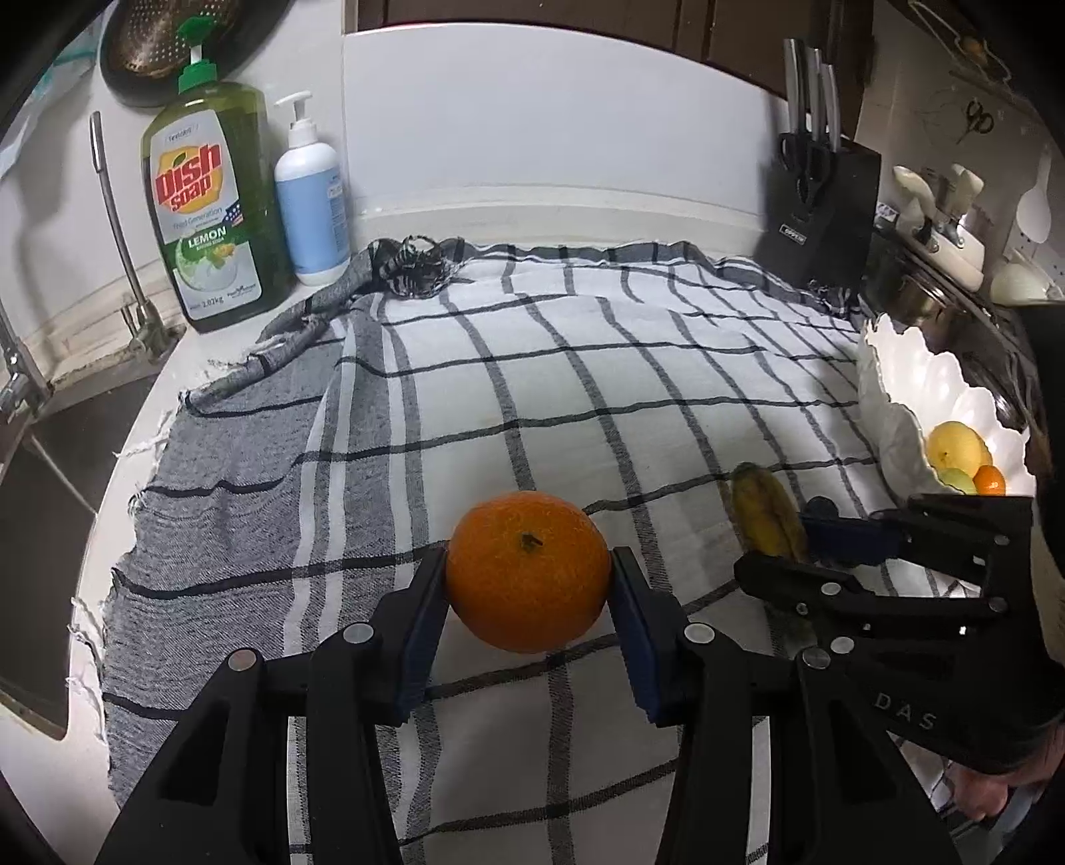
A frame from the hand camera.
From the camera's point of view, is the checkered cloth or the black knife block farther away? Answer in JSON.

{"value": "black knife block"}

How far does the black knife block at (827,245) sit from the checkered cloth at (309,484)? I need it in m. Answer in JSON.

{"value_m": 0.565}

